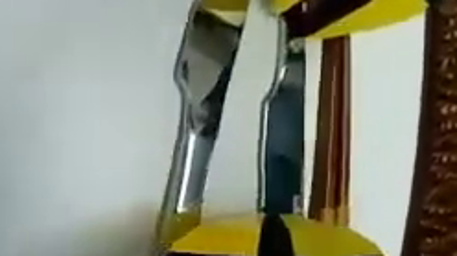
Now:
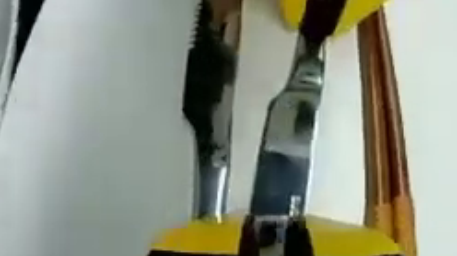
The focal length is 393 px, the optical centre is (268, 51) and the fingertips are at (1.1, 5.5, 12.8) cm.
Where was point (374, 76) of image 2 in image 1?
[335, 86]
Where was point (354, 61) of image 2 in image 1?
[317, 65]
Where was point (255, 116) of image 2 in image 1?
[237, 97]
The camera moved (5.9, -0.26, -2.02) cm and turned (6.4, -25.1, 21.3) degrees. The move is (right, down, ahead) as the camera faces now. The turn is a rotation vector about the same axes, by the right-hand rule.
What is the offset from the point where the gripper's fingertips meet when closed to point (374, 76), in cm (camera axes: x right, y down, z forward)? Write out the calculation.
Match in image 1: (335, 86)
Lens distortion: small
Without the rotation = (335, 86) rotated by (-6.4, 25.1, -21.3) degrees = (559, 73)
Disparity in x = 559 − 374 = 185 px
Pixels from centre = 559 − 268 = 291 px
Depth = (focal length × move right − pixels from centre × move ahead) ÷ disparity = (393 × 5.9 − 291 × (-2.02)) ÷ 185 = (2318.7 − (-587.82)) ÷ 185 = 2906.52 ÷ 185 = 15.7 cm
Right of the camera ≈ 4.4 cm
Down from the camera ≈ 1.0 cm
Offset = (right, down, depth) − fingertips = (4.4, 1.0, 15.7) − (1.1, 5.5, 12.8) = (3.3, -4.5, 2.9) cm
Would the fingertips close on that exact spot? no
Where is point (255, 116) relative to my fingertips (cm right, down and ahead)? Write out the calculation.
Match in image 1: (237, 97)
Lens distortion: small
Without the rotation = (237, 97) rotated by (-6.4, 25.1, -21.3) degrees = (443, 122)
Disparity in x = 443 − 255 = 188 px
Pixels from centre = 443 − 268 = 175 px
Depth = (focal length × move right − pixels from centre × move ahead) ÷ disparity = (393 × 5.9 − 175 × (-2.02)) ÷ 188 = (2318.7 − (-353.5)) ÷ 188 = 2672.2 ÷ 188 = 14.2 cm
Right of the camera = (x − centre x) × depth ÷ focal length = (255 − 268) × 14.2 ÷ 393 = -0.5 cm
Down from the camera = (y − centre y) × depth ÷ focal length = (116 − 51) × 14.2 ÷ 393 = 2.3 cm
Offset = (right, down, depth) − fingertips = (-0.5, 2.3, 14.2) − (1.1, 5.5, 12.8) = (-1.6, -3.2, 1.4) cm
Would the fingertips close on that exact spot? no
